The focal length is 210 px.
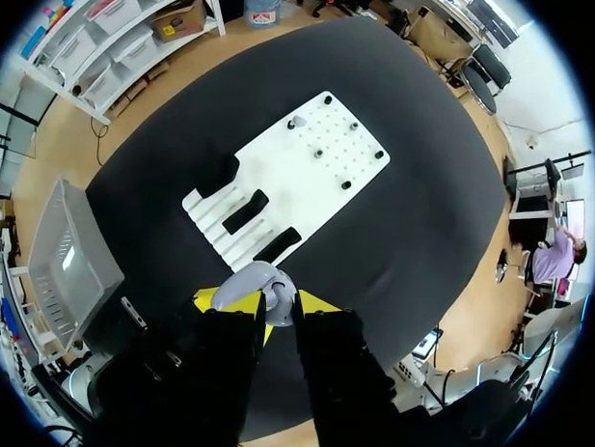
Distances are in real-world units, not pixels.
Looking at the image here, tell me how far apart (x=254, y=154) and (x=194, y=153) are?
9.7 cm

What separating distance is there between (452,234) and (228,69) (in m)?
0.528

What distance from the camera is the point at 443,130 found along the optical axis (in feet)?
1.059

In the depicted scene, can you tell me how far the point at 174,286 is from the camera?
264 mm

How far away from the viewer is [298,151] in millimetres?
282

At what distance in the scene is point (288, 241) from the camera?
9.74 inches

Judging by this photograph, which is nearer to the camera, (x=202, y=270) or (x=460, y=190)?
(x=202, y=270)

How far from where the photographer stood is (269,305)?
0.110m

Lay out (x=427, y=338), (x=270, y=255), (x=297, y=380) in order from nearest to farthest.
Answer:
(x=270, y=255), (x=297, y=380), (x=427, y=338)

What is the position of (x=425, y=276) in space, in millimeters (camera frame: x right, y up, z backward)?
(235, -97, -311)

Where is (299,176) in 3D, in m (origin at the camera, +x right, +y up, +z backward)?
(0.003, 0.066, -0.281)

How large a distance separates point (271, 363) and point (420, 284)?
0.958 feet

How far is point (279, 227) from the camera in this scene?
27.7 centimetres

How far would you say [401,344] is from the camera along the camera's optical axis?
1.002 feet

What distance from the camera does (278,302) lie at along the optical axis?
11.0cm

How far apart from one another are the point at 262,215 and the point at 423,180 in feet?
0.938

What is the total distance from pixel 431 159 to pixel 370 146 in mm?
142

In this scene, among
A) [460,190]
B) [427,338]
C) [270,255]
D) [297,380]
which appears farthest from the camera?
[427,338]

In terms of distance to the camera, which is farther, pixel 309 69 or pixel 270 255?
pixel 309 69

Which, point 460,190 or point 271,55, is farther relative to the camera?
point 460,190

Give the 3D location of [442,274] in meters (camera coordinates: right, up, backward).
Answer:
(0.283, -0.100, -0.316)

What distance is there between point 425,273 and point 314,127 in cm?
31.5

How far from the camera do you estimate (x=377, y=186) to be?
0.988 ft
